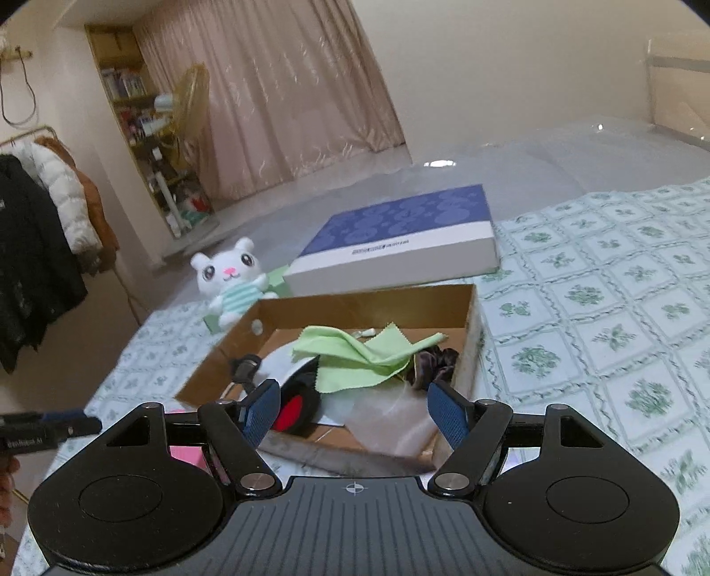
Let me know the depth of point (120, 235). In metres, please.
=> 1.41 m
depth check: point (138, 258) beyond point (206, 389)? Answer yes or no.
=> yes
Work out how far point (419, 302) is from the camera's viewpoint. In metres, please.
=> 0.40 m
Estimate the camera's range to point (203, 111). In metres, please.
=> 1.40 m
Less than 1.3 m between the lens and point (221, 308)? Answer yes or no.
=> yes
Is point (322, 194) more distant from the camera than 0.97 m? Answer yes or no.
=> yes
